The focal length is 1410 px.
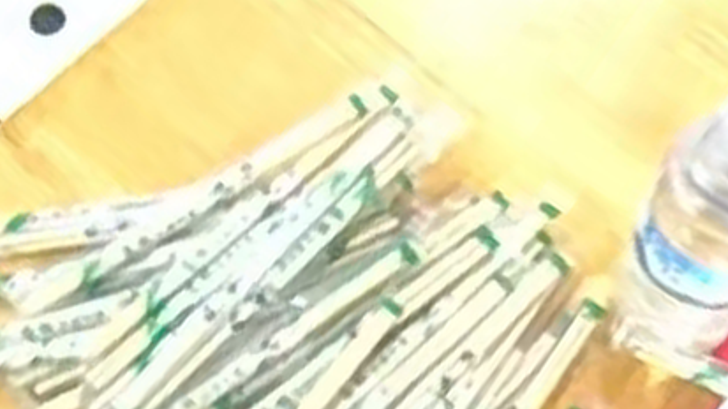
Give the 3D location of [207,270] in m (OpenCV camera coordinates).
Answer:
(-0.077, 0.032, 0.691)

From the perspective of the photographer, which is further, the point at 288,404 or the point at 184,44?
the point at 184,44

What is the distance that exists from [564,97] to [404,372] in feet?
0.565

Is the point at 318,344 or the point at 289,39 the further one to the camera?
the point at 289,39

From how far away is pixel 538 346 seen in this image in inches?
26.94

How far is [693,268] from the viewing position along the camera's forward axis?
0.591 m

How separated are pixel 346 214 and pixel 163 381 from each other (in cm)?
11.9

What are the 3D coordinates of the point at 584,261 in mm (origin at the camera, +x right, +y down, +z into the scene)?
(108, 28, 700)

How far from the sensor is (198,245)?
69.9 cm

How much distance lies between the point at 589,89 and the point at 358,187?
13.9 centimetres

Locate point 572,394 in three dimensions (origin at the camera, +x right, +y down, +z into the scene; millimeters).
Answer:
(99, 90, 682)

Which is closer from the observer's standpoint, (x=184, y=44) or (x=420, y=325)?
(x=420, y=325)

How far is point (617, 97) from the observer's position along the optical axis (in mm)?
737

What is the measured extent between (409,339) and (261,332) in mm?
71

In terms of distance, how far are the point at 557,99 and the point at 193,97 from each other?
7.64 inches

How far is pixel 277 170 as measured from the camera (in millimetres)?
710

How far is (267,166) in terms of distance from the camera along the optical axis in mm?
712

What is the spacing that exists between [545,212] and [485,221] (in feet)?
0.100

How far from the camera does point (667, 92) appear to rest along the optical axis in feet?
2.427

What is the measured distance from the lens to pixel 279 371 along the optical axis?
2.202 ft

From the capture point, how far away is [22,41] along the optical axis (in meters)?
1.149
